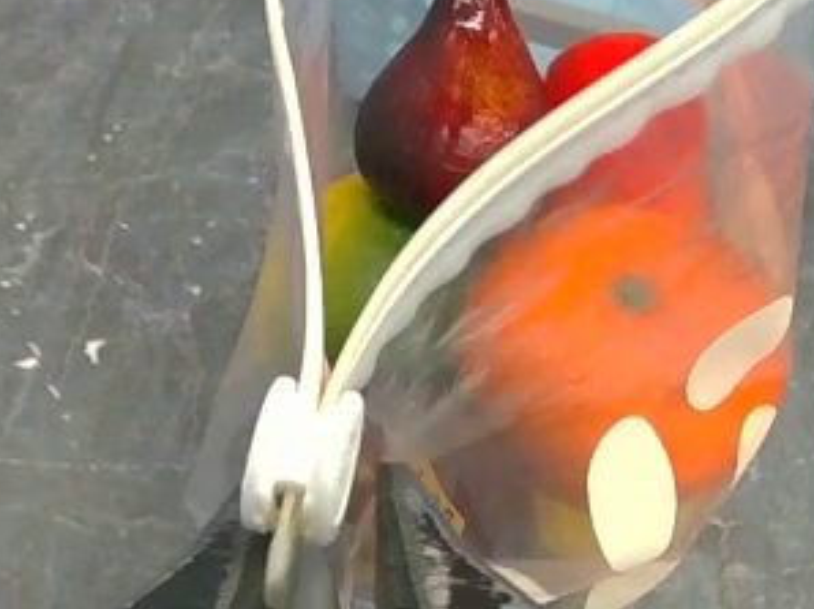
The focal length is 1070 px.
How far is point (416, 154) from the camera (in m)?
0.246
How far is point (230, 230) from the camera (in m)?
0.439
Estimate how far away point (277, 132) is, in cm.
47.3
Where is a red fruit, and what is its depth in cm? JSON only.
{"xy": [457, 91], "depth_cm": 24.3}
